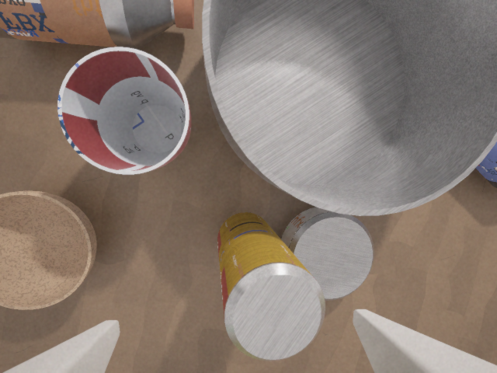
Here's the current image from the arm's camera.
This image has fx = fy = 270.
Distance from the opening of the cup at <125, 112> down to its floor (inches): 3.6 inches
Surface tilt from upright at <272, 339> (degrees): 90 degrees
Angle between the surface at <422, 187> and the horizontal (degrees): 90 degrees
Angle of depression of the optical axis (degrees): 80 degrees
